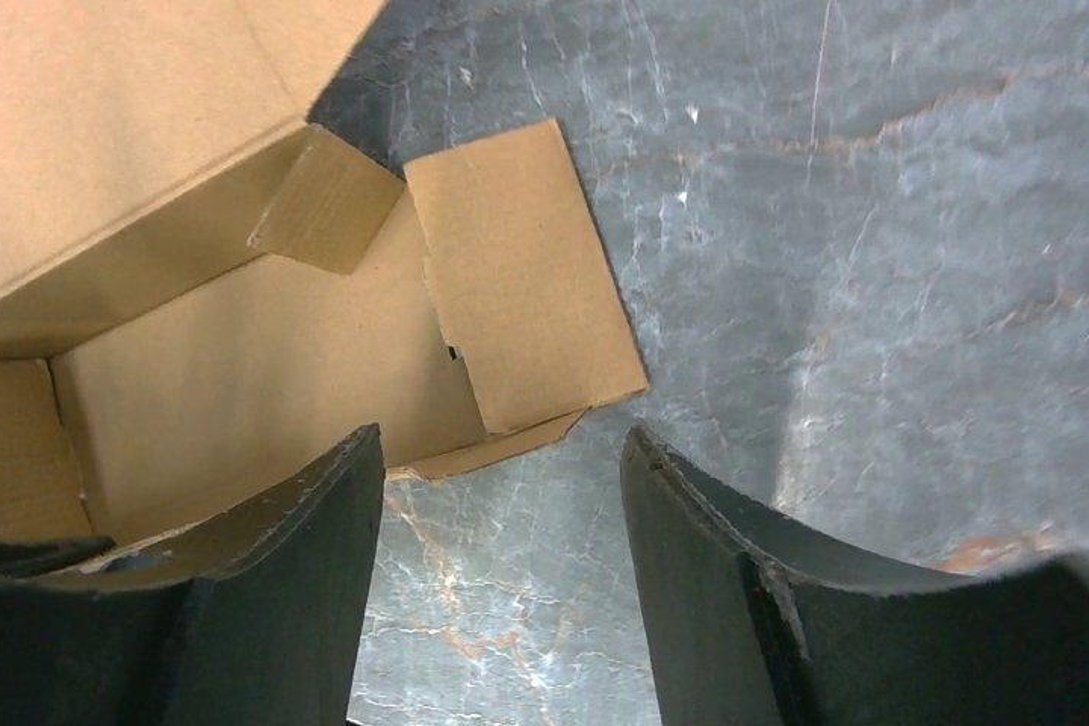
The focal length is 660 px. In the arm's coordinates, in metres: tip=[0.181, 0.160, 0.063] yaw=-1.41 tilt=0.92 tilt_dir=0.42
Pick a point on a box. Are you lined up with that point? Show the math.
Box: at (179, 295)
Spot straight below the gripper: (547, 422)
Error right in the picture ~ -0.146 m
Error up in the picture ~ 0.042 m
Picture right, in the arm's axes = (cos(yaw), sin(yaw)) = (cos(-1.41), sin(-1.41)) = (0.160, -0.987)
Picture up, in the arm's axes = (-sin(yaw), cos(yaw)) = (0.987, 0.160)
Move = error right * picture right + error up * picture up = -0.146 * (0.160, -0.987) + 0.042 * (0.987, 0.160) = (0.018, 0.151) m
Goal = tip + move = (0.181, 0.160) + (0.018, 0.151) = (0.199, 0.311) m
Length of the move = sqrt(0.018**2 + 0.151**2) = 0.152 m
Lined up (within 0.02 m)? 0.152 >= 0.02, so no
